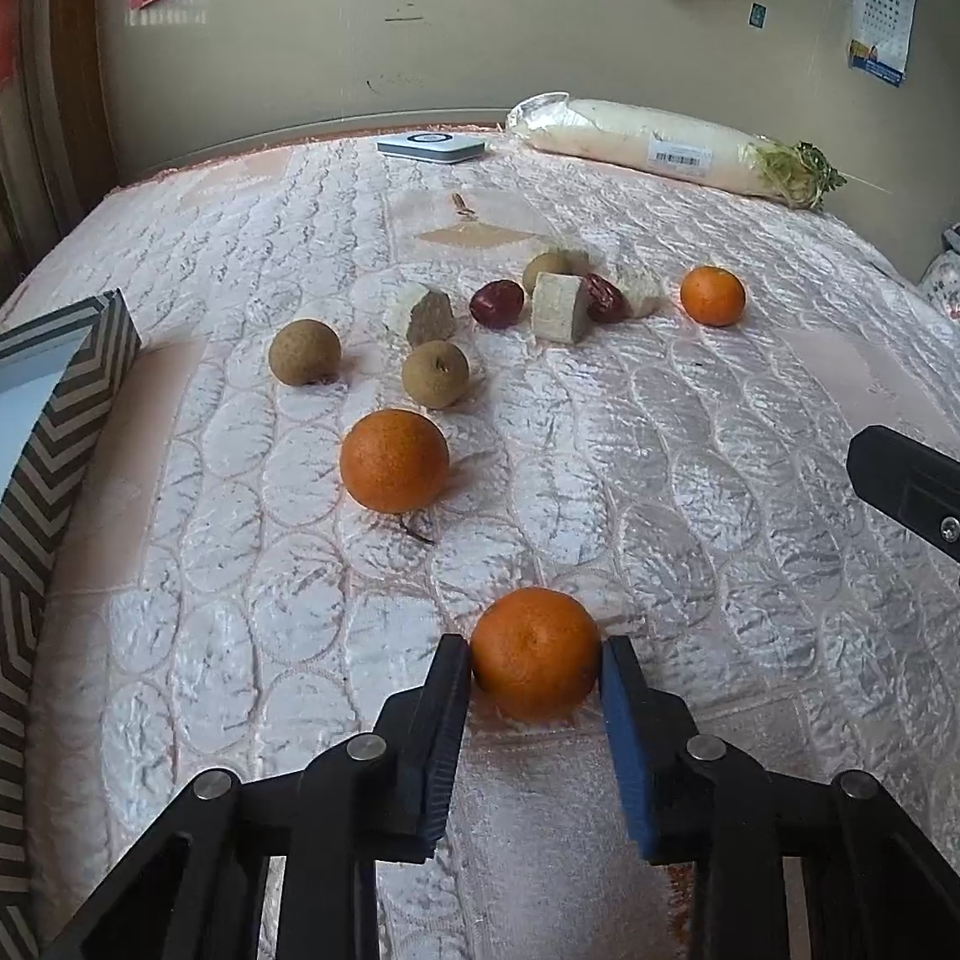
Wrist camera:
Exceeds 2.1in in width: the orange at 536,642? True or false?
False.
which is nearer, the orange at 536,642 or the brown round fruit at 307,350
orange
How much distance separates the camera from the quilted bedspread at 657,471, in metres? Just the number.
0.177
